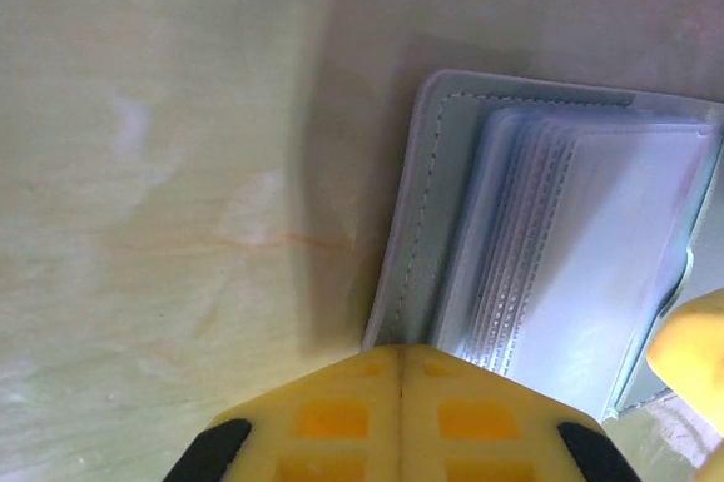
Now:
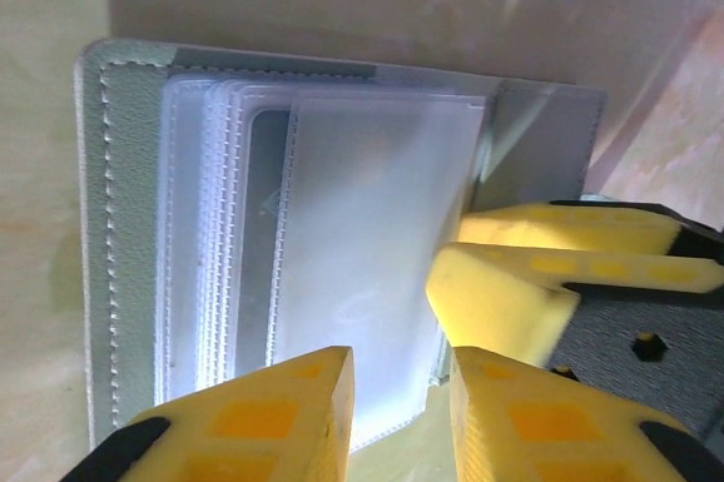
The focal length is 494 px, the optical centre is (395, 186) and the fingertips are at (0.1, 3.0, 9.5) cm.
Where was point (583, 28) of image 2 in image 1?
out of view
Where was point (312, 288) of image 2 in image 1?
[554, 323]
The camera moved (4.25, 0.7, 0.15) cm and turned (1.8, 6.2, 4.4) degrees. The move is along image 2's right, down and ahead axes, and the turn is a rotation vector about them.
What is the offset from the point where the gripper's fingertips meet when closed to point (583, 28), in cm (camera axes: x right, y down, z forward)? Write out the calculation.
Same point in image 1: out of view, so can't triangulate
Estimated depth ≈ 16.3 cm
Right of the camera = (x - centre x) · depth / focal length = (583 - 395) · 16.3 / 494 = 6.2 cm
Down from the camera = (y - centre y) · depth / focal length = (28 - 186) · 16.3 / 494 = -5.2 cm
From the fingertips = (right, down, depth) - fingertips = (6.2, -5.2, 16.3) - (0.1, 3.0, 9.5) = (6.1, -8.2, 6.8) cm
Between the fingers? no
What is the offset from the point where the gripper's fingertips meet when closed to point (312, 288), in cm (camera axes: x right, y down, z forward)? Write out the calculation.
Same point in image 1: (554, 323)
Lens distortion: small
Corrected for the turn = (554, 323) rotated by (-1.8, -6.2, -4.4) degrees = (508, 325)
Disparity in x = 508 - 312 = 196 px
Pixels from centre = 508 - 395 = 113 px
Depth = (focal length · move right - pixels from centre · move ahead) / disparity = (494 · 4.25 - 113 · 0.15) / 196 = (2099.5 - 16.95) / 196 = 2082.55 / 196 = 10.6 cm
Right of the camera = (x - centre x) · depth / focal length = (312 - 395) · 10.6 / 494 = -1.8 cm
Down from the camera = (y - centre y) · depth / focal length = (288 - 186) · 10.6 / 494 = 2.2 cm
From the fingertips = (right, down, depth) - fingertips = (-1.8, 2.2, 10.6) - (0.1, 3.0, 9.5) = (-1.9, -0.8, 1.1) cm
Between the fingers? maybe
